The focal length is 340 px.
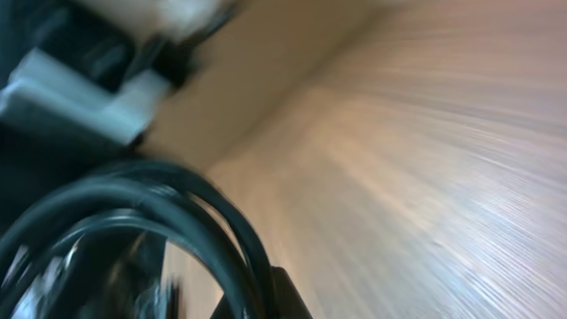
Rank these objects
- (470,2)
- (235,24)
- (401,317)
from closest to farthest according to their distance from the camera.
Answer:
(401,317)
(470,2)
(235,24)

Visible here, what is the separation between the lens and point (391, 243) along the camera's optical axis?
35.1 centimetres

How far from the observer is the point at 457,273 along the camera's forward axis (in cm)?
28.6

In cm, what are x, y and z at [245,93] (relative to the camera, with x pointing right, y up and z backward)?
(-10.4, 17.7, -90.1)

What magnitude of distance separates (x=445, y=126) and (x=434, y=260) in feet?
0.595

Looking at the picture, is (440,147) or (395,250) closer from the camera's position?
(395,250)

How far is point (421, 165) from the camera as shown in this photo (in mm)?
401

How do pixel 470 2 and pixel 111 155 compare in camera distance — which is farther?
pixel 470 2

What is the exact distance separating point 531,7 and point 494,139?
0.793ft

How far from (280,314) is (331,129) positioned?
1.832 feet

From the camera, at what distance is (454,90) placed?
17.92 inches

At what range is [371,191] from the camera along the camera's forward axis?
42.8cm

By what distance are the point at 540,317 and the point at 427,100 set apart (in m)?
0.312

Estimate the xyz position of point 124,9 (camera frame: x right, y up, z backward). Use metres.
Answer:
(-0.052, 0.049, -0.106)

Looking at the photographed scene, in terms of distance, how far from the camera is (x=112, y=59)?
11.5 cm

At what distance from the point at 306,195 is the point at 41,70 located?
1.418 feet

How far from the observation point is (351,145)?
1.741 feet

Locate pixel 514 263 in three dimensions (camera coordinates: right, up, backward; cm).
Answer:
(17.5, -7.9, -26.3)

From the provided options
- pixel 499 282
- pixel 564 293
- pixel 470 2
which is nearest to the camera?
pixel 564 293

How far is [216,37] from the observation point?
83.8cm

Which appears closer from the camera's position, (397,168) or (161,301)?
(397,168)

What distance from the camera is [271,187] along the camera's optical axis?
0.615m

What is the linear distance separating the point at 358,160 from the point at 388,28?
41.5 cm
